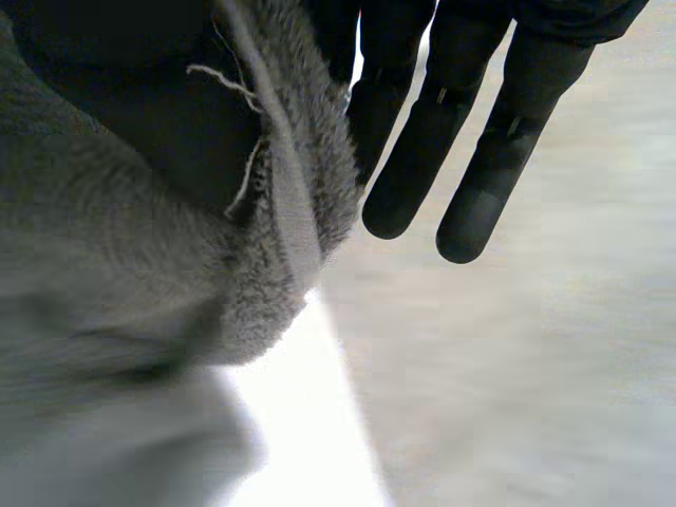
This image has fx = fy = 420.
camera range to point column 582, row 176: 52 centimetres
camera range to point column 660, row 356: 41 centimetres
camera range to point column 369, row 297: 57 centimetres
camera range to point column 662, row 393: 39 centimetres
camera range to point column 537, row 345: 46 centimetres
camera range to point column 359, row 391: 52 centimetres
